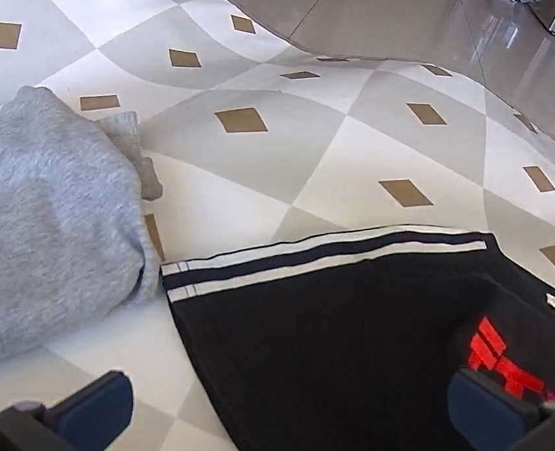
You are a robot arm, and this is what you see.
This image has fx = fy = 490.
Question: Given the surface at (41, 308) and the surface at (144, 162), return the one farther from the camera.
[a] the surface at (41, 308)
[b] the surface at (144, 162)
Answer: b

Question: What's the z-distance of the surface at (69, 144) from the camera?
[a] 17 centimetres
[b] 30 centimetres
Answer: b

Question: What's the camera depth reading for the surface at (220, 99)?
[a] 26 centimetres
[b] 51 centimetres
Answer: b

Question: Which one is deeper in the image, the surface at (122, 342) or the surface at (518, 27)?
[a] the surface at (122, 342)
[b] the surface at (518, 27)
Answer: b

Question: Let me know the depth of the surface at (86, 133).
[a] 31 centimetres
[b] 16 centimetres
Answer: a

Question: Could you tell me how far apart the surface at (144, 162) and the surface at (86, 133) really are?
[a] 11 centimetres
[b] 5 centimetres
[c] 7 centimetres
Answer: b

